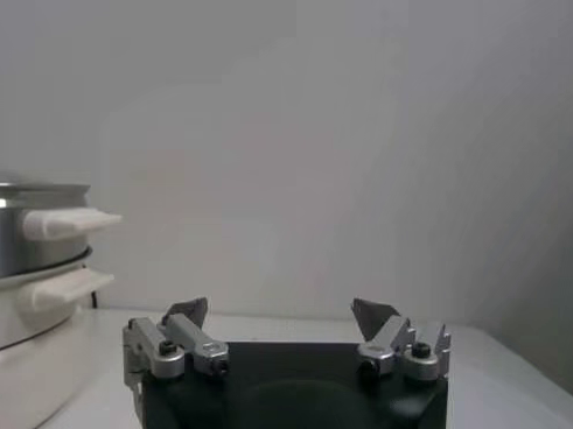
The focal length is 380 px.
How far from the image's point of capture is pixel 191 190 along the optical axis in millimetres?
640

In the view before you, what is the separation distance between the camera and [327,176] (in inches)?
25.17

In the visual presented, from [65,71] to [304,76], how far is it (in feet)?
1.32

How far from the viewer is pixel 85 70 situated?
62.2 centimetres

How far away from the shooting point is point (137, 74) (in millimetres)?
623

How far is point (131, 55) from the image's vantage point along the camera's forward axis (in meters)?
0.62

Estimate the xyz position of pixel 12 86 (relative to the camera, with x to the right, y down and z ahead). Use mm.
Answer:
(-472, -220, 625)

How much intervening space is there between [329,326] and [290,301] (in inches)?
3.11

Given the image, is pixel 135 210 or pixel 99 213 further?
pixel 135 210

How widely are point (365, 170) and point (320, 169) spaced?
0.245 feet

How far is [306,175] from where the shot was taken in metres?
0.64

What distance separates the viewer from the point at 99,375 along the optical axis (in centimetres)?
43.6

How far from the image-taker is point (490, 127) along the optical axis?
0.64 m

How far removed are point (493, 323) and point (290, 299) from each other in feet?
1.15

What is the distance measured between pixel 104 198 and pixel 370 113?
0.47m

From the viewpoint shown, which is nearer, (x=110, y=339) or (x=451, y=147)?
(x=110, y=339)

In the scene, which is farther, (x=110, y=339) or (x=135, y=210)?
(x=135, y=210)

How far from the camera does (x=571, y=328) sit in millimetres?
673

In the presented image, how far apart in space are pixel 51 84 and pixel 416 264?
2.262 ft

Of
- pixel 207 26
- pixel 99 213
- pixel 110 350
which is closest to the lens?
pixel 99 213

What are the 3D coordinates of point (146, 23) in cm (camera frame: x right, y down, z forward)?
(-23.3, -31.6, 61.8)

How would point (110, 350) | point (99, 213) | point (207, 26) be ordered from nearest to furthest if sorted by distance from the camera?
point (99, 213)
point (110, 350)
point (207, 26)

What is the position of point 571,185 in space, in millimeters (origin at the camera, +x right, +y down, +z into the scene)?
(463, -46, 648)
